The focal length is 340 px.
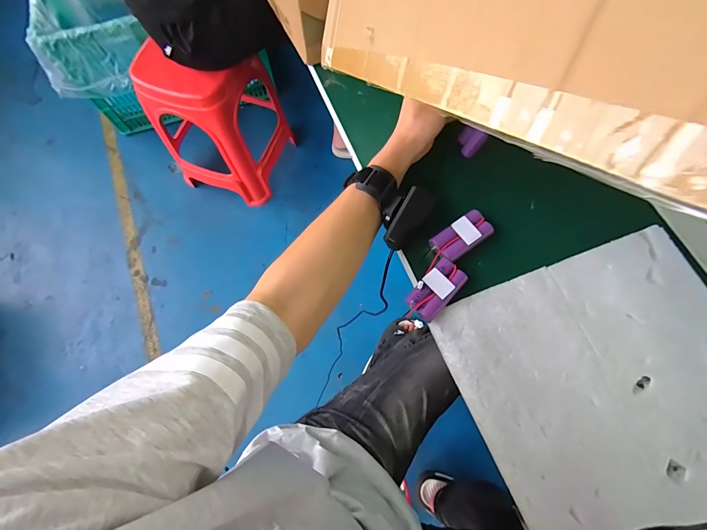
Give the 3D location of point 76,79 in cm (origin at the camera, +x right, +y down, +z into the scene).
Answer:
(-87.6, -58.6, 108.5)

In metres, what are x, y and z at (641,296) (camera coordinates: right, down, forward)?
(0.301, 0.033, 0.358)

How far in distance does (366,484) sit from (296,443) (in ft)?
0.339

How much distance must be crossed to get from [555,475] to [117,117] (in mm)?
1586

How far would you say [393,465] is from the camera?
505mm

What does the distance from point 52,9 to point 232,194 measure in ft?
2.530

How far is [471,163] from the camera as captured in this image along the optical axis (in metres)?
0.432

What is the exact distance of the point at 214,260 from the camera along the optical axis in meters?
1.209

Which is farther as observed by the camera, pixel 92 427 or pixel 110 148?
pixel 110 148

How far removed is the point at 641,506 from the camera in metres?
0.295

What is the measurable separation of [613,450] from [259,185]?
111.8cm

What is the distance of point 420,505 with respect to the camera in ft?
2.946

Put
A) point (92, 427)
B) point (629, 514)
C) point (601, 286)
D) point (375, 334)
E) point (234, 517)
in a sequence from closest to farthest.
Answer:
point (92, 427), point (234, 517), point (629, 514), point (601, 286), point (375, 334)

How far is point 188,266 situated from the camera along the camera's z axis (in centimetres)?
117.6

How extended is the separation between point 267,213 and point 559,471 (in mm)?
1149

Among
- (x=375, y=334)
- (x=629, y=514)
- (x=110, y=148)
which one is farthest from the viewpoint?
(x=110, y=148)

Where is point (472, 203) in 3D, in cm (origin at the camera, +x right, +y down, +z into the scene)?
(14.4, -7.4, 41.5)

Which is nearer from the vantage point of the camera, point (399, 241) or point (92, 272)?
point (399, 241)

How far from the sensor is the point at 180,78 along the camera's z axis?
0.856 m

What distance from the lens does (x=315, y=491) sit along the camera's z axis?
0.299 meters

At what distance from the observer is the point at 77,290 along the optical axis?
1.072 m

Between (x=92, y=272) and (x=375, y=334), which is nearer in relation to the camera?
(x=375, y=334)

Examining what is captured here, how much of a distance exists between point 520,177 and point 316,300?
299mm
